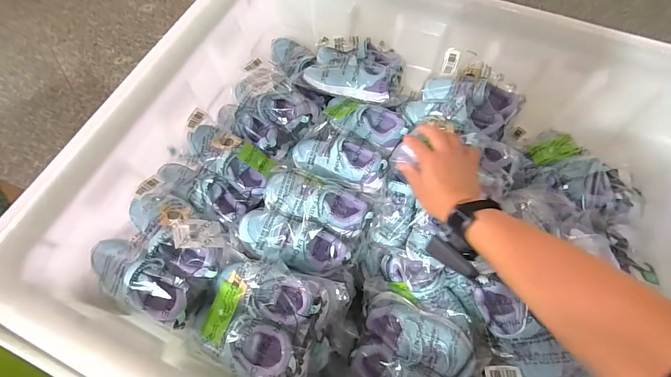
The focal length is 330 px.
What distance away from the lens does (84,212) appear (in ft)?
1.630

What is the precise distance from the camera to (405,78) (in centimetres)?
73.9

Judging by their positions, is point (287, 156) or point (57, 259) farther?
point (287, 156)

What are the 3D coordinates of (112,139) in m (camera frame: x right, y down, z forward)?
(-0.342, -0.076, 0.513)

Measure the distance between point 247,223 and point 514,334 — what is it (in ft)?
1.413

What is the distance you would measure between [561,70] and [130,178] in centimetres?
77.0

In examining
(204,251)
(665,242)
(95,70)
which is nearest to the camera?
(204,251)

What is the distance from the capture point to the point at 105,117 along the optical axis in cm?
50.7

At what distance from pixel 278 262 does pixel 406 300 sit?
0.221 metres

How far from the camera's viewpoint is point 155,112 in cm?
55.9

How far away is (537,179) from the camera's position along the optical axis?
2.053ft

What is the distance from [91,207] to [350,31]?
57.6cm

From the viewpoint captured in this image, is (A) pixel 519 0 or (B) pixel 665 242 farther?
(A) pixel 519 0

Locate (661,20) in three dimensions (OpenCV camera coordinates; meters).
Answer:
(1.373, -0.709, 1.411)

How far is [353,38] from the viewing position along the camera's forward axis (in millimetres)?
702

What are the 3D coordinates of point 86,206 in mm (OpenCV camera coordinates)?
(-370, 27, 497)

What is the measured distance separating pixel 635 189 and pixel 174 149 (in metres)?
0.904

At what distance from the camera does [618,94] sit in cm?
59.9

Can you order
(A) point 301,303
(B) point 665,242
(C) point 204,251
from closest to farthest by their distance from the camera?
(A) point 301,303 → (C) point 204,251 → (B) point 665,242

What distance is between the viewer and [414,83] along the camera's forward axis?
738 millimetres

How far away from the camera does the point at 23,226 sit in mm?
438

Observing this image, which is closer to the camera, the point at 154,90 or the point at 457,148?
the point at 457,148

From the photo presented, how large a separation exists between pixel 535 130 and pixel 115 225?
825 millimetres
